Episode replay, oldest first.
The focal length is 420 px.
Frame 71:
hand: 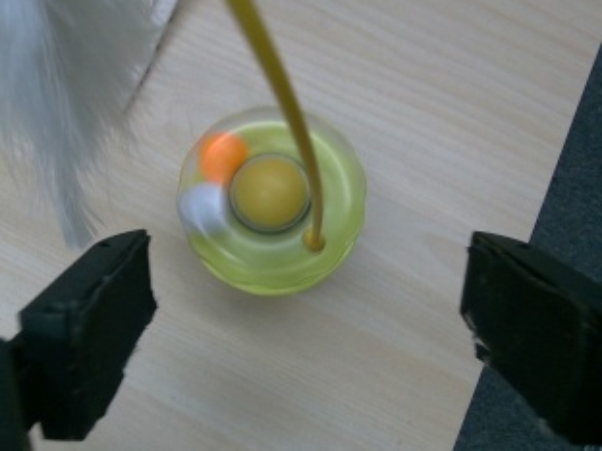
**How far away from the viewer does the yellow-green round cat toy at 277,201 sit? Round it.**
18 cm

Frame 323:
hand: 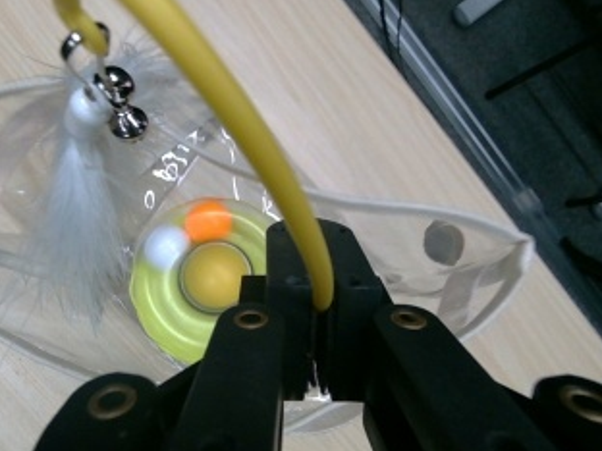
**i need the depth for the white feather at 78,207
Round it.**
33 cm

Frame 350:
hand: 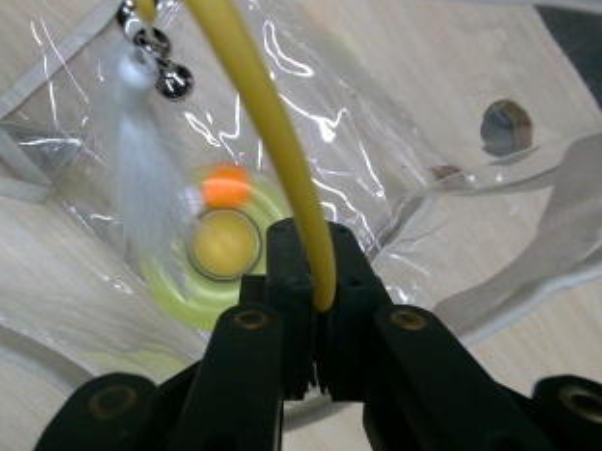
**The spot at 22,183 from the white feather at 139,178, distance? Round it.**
7 cm

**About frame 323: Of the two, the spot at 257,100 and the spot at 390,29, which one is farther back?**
The spot at 390,29

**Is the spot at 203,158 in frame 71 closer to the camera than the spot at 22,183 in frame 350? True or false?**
True

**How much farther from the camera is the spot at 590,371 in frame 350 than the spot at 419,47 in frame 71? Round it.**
11 cm

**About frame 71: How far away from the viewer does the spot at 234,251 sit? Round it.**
18 cm

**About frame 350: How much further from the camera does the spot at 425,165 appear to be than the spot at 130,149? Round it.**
7 cm

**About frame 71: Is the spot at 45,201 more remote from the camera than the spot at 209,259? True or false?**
True

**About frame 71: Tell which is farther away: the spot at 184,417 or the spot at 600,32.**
The spot at 600,32

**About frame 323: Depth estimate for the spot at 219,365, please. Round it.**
6 cm

